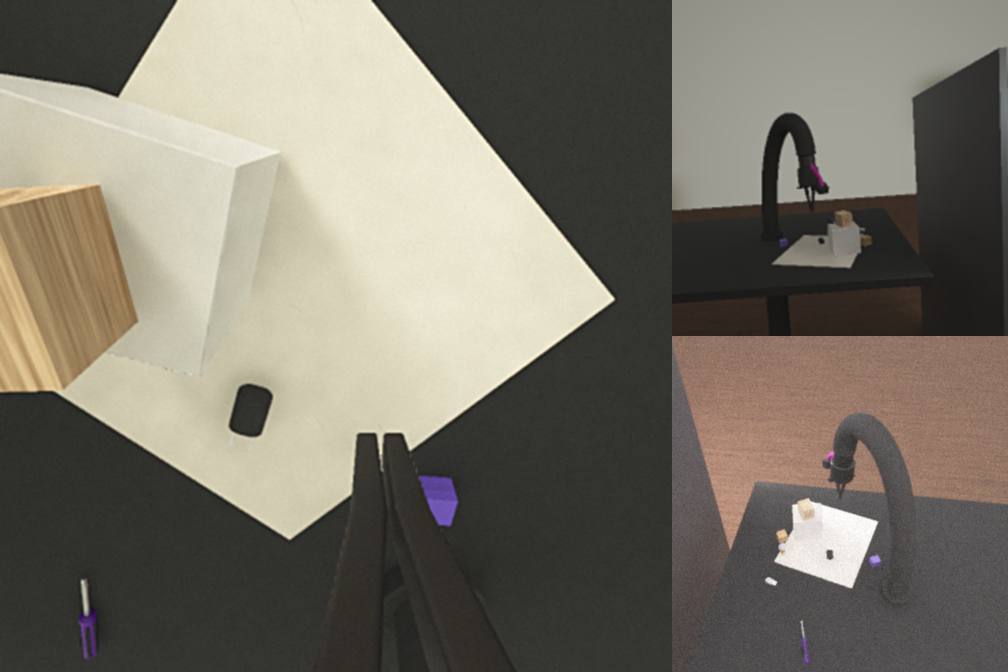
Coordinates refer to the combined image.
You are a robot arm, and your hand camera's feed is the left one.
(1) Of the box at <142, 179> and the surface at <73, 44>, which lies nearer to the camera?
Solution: The box at <142, 179>
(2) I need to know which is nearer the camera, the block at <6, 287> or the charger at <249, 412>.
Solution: The block
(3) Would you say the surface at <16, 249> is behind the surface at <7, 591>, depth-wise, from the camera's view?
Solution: No
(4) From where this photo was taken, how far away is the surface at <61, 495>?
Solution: 32.1 cm
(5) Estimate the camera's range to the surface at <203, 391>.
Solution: 27.3 cm
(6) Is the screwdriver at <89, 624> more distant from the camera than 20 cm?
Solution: Yes
